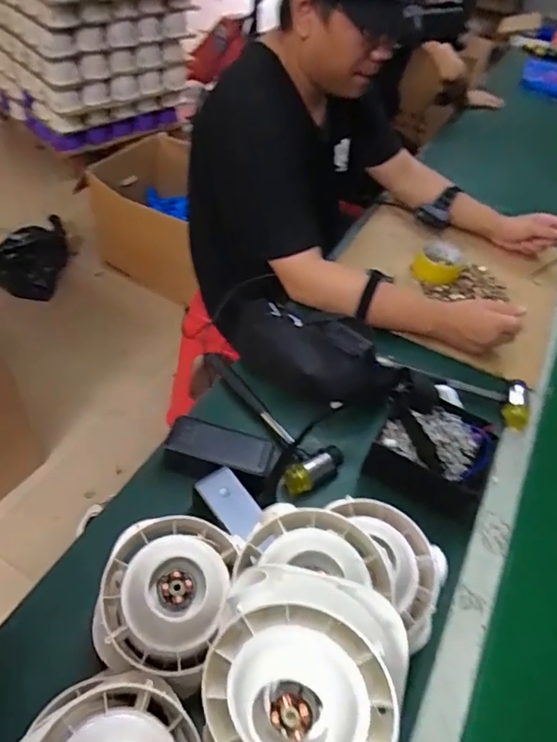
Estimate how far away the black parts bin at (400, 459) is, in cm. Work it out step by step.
Edges: (378, 433), (485, 485)
Physical size ≈ 15.4 cm
Apparent size = sqrt((485 - 378)^2 + (485 - 433)^2) = 119 px
Focal length ≈ 510 px
Depth = focal length * physical size / apparent size = 510 * 15.4 / 119 = 66.0 cm
